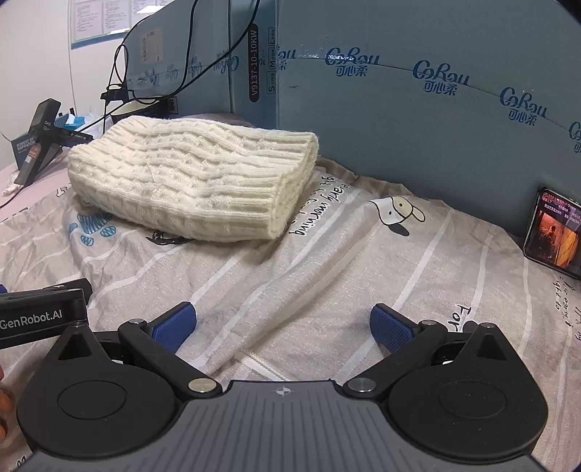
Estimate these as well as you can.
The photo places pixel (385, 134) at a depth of 232 millimetres.
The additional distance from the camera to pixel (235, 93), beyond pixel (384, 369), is 233 millimetres.
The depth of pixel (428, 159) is 222 millimetres.
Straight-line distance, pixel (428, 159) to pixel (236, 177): 179 millimetres.
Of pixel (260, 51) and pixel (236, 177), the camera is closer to pixel (236, 177).
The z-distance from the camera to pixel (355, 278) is 161 millimetres.
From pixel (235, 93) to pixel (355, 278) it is 270 millimetres.
